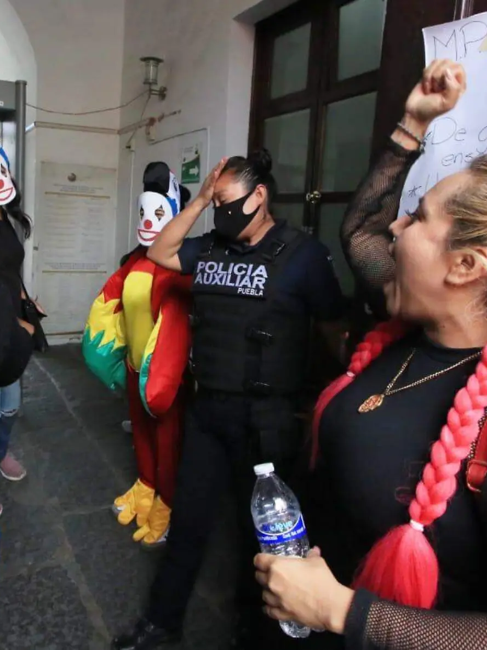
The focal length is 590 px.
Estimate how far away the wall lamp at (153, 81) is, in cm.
518.0
